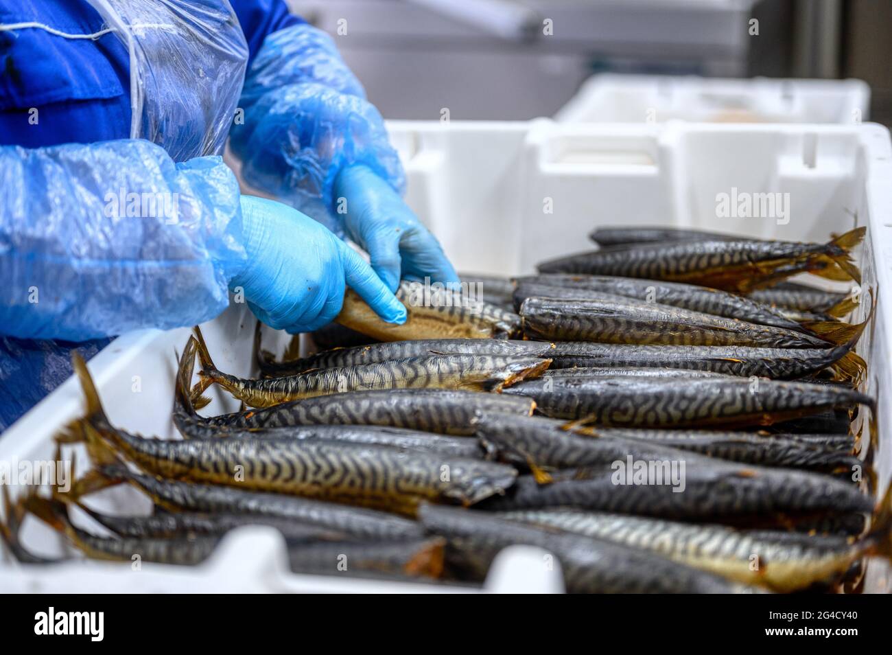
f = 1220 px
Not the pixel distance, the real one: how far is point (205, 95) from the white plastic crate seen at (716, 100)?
Estimated: 886 mm.

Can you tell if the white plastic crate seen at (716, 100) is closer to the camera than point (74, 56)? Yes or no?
No

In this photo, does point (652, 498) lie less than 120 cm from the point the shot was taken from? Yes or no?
Yes

